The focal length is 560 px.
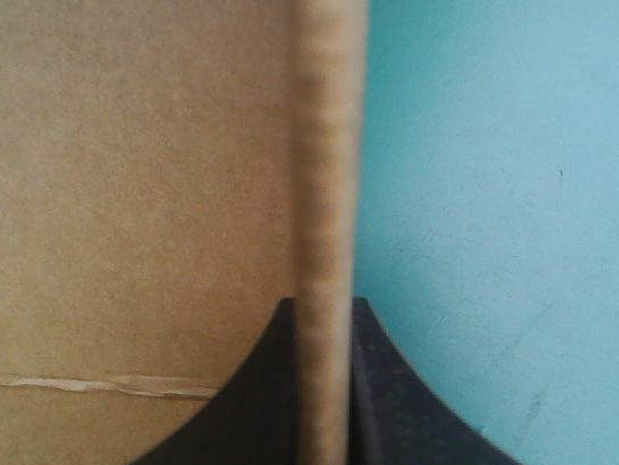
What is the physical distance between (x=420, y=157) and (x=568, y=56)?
125 mm

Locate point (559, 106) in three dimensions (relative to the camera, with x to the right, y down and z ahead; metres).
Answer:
(0.171, -0.086, 0.383)

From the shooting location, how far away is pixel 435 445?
0.071 metres

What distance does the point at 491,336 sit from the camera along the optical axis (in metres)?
0.358

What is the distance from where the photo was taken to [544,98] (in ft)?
1.266

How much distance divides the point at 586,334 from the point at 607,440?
5.9 cm

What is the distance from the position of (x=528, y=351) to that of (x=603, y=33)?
0.227 m

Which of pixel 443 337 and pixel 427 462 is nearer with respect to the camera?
pixel 427 462

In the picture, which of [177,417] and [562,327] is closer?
[177,417]

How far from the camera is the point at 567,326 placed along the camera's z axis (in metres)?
0.351

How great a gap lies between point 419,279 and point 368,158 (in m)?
0.094

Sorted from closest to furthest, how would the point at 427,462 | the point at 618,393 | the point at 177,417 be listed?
the point at 427,462
the point at 177,417
the point at 618,393

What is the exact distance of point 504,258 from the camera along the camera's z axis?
36.7 cm

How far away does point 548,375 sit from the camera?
347mm

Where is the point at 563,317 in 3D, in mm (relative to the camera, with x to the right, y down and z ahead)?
(157, 52, 353)

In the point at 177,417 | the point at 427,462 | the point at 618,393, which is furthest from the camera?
the point at 618,393

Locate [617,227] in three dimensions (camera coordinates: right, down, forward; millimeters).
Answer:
(195, -3, 358)

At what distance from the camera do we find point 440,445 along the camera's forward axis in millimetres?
71

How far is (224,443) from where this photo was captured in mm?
70

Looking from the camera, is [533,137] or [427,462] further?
[533,137]

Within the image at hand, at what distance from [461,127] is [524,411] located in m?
0.188

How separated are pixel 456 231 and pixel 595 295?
0.091 m

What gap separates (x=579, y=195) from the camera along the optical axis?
367 millimetres
